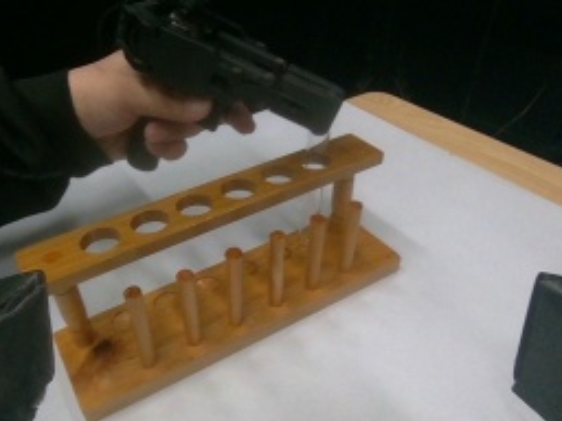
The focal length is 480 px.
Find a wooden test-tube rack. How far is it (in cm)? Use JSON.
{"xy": [137, 345], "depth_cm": 27.1}
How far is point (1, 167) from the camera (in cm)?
32.0
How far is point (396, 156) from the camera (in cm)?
48.4
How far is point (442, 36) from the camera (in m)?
1.39
